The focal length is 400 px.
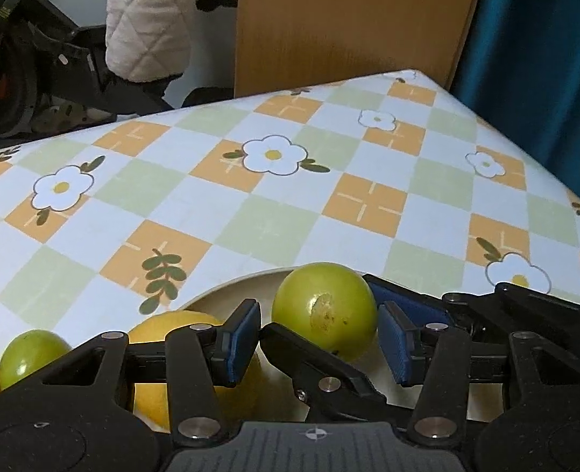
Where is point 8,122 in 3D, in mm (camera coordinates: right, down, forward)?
(-852, -323, 957)

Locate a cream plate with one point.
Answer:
(230, 297)

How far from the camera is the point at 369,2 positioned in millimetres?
448

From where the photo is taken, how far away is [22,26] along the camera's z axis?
77.2 cm

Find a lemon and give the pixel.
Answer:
(155, 335)

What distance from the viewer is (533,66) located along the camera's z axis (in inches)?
16.70

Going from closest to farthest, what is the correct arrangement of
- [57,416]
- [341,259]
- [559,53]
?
1. [57,416]
2. [341,259]
3. [559,53]

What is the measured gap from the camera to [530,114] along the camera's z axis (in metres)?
0.46

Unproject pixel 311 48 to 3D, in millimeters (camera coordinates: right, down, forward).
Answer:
(27, -254, 505)

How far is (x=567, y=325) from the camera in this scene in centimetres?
13.0

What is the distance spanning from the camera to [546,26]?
15.07 inches

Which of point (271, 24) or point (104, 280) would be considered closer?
point (104, 280)

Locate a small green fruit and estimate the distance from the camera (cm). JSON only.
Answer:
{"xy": [31, 356], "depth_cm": 15.4}

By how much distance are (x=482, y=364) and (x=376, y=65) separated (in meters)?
0.51

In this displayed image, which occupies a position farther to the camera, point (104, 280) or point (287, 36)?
point (287, 36)

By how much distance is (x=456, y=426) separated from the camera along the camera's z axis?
60 mm

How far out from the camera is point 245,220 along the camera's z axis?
0.926 ft

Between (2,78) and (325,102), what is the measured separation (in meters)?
1.00

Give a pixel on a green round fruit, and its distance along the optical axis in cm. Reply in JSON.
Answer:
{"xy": [324, 316], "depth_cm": 14.9}

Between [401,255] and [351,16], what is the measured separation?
35.7cm

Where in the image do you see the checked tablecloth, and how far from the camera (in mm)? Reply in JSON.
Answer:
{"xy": [273, 222], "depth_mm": 283}

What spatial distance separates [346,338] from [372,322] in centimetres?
1.4
